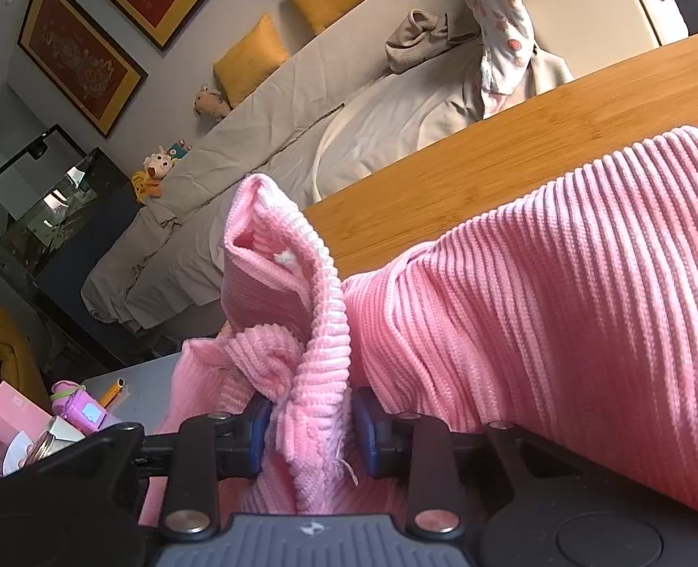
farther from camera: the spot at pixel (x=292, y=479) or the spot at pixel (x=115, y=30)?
The spot at pixel (x=115, y=30).
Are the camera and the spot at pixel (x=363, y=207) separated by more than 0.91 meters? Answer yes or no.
No.
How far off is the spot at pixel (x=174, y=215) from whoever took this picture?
2.223 meters.
